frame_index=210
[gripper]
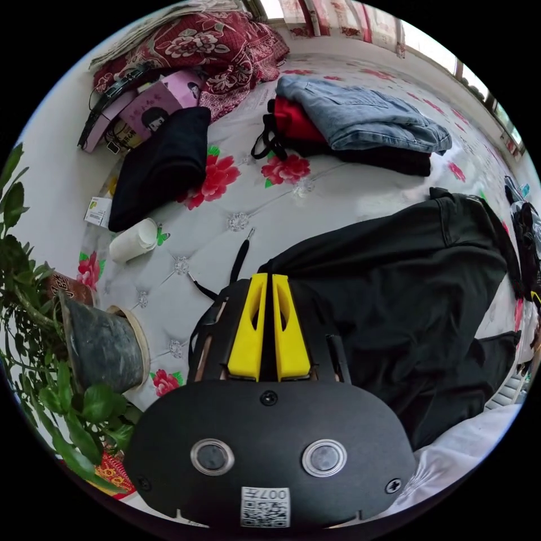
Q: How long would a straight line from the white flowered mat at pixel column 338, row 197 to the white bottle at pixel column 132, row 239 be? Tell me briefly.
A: ~0.366m
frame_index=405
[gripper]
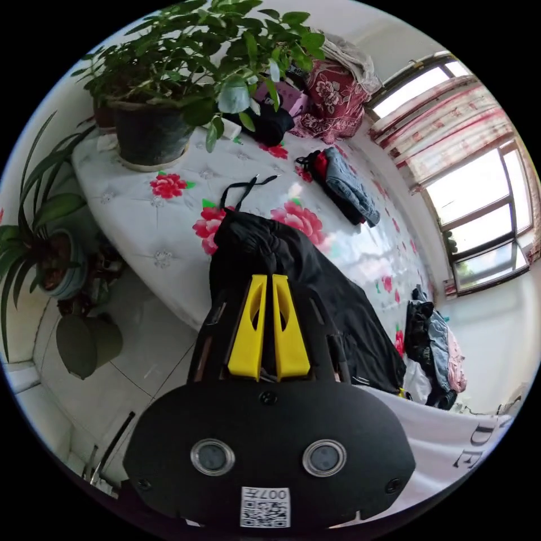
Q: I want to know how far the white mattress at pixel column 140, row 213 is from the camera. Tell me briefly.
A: Roughly 0.223m.
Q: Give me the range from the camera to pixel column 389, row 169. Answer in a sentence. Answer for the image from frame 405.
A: It's 1.224m away.
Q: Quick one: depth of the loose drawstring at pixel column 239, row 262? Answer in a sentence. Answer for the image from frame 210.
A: I'd estimate 0.222m.
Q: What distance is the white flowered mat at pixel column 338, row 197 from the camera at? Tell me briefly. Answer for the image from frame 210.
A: About 0.213m from the camera.
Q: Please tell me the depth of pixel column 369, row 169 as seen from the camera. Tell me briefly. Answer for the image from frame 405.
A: About 1.198m from the camera.
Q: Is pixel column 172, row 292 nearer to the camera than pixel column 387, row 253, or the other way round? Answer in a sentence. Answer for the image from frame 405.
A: Pixel column 172, row 292 is nearer.
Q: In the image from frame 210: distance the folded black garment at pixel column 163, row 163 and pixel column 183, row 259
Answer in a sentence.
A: I'd say 0.165m.
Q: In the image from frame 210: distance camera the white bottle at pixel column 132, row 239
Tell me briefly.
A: About 0.222m from the camera.
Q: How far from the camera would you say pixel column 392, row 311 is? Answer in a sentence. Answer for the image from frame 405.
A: It's 0.626m away.
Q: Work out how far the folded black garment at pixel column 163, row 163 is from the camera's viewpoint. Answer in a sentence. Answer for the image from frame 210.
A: The camera is 0.180m from the folded black garment at pixel column 163, row 163.
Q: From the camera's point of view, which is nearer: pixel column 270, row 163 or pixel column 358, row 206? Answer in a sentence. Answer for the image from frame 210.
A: Pixel column 358, row 206 is in front.
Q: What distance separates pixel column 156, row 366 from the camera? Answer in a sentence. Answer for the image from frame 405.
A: I'd estimate 0.724m.
